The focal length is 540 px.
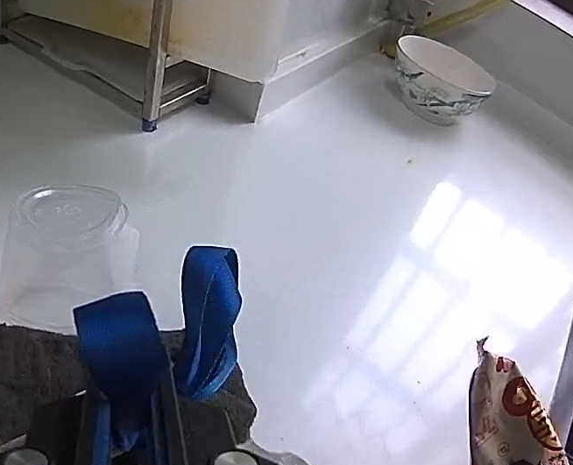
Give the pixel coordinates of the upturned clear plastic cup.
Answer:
(64,251)

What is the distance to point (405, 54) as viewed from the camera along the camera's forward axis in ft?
1.726

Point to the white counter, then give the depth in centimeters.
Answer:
(305,199), 40.7 centimeters

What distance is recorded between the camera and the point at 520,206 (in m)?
0.499

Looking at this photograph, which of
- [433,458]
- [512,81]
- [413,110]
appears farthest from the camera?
[512,81]

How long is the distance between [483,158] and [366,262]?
247 mm

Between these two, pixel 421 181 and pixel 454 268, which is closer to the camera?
pixel 454 268

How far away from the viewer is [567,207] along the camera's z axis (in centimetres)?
53.5

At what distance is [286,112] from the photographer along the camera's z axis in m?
0.490

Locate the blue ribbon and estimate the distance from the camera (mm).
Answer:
(125, 348), 110 mm

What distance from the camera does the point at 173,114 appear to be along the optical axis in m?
0.441

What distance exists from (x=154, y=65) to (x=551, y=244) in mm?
389

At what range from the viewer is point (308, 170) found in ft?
1.424

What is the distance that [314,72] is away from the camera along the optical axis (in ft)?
1.712

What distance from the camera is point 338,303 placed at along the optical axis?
342 mm

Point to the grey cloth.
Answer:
(24,378)

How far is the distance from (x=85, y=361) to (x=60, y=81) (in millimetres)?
397

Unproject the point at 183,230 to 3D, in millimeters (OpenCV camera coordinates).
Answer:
(-67, -1, 347)

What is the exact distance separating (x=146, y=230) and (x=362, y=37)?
15.28 inches

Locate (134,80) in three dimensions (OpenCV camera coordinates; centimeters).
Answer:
(-12.0, -12.5, 41.2)

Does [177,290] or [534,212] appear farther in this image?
[534,212]
